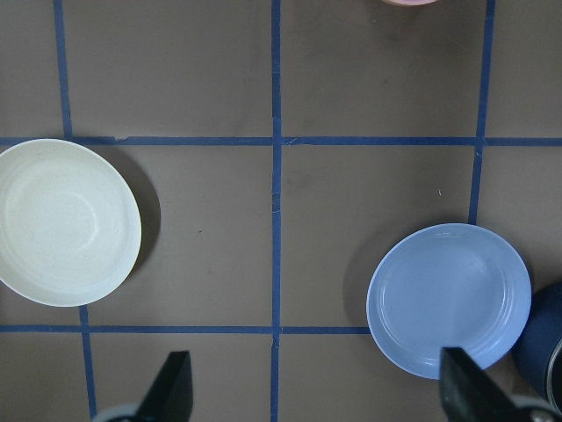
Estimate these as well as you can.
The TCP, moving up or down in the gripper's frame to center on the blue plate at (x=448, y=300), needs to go 0.092 m down.
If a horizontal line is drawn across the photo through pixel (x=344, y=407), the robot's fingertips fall above it.
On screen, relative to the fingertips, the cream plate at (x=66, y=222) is higher.
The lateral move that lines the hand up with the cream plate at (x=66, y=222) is 0.277 m to the left.
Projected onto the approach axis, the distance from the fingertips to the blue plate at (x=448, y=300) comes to 0.344 m.
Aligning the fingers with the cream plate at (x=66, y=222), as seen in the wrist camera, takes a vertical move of 0.006 m up.
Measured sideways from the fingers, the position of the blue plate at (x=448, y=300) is 0.194 m to the right.
